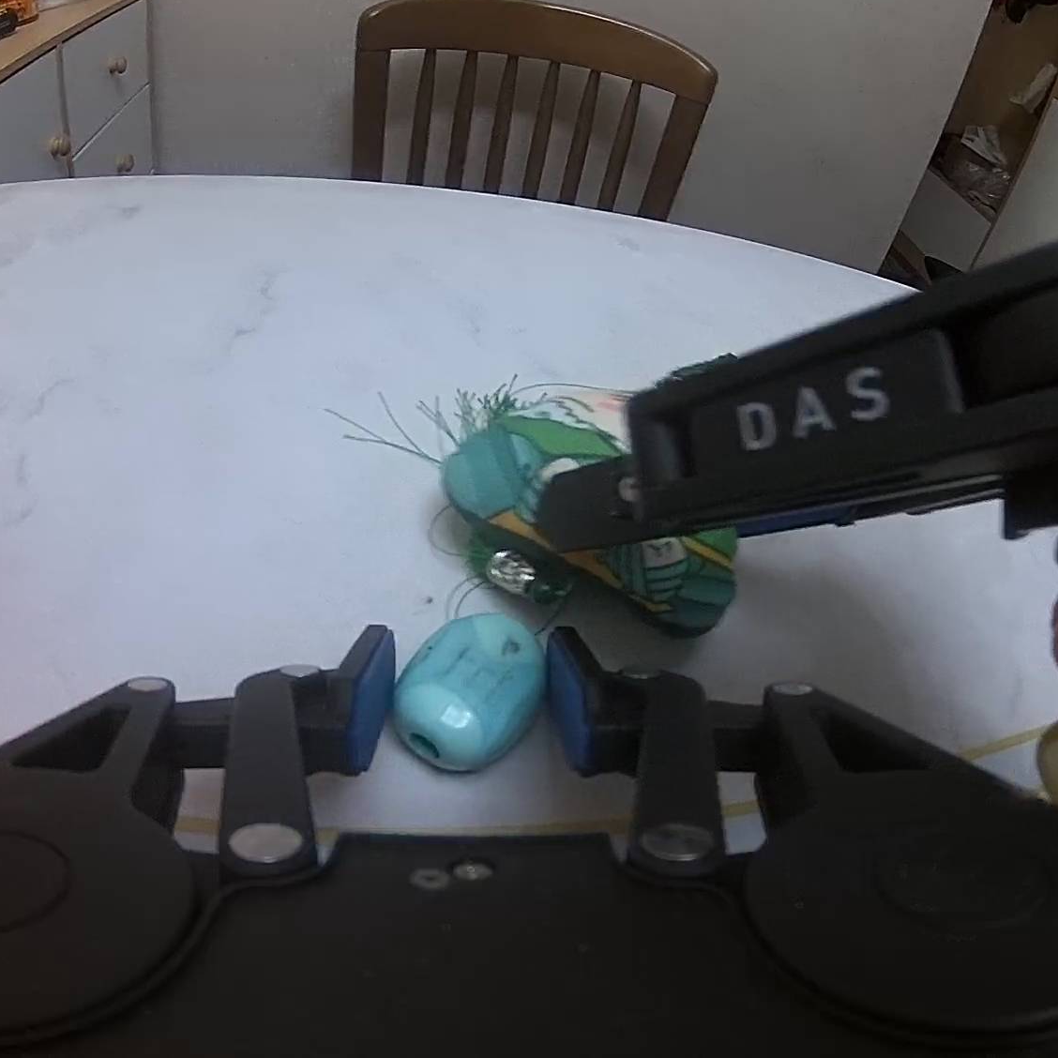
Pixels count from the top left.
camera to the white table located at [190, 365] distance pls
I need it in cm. Roughly 22.7 cm
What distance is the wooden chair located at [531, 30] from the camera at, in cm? Roughly 71.3 cm
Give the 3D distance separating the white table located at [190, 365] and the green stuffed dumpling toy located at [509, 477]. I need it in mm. Roughly 130 mm
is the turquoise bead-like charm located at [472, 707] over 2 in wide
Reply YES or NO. NO
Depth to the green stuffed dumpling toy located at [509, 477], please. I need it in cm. Roughly 16.3 cm
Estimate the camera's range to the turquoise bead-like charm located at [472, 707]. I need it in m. Roughly 0.143 m
